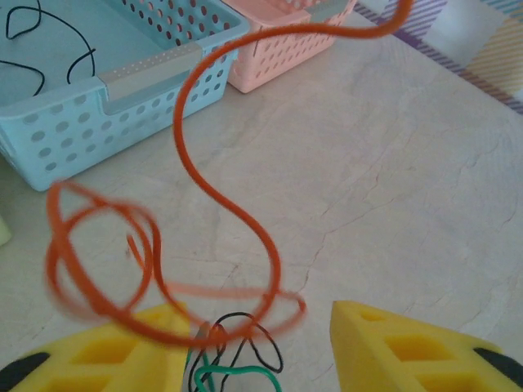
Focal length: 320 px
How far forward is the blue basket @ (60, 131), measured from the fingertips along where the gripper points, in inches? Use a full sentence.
Counting only the direction the gripper points, the blue basket @ (60, 131) is ahead of the jaw tips by 5.1 in.
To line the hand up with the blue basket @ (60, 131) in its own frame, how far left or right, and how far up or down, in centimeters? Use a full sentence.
The in-plane displacement from the gripper axis to the blue basket @ (60, 131) amounts to 12.4 cm to the left and 2.2 cm up.
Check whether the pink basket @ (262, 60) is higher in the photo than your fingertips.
Yes.
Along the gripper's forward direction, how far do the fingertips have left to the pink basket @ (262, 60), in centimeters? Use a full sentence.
The approach depth from the fingertips to the pink basket @ (262, 60) is about 27.6 cm.
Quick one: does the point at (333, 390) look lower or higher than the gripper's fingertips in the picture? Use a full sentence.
The point at (333, 390) is lower in the picture.
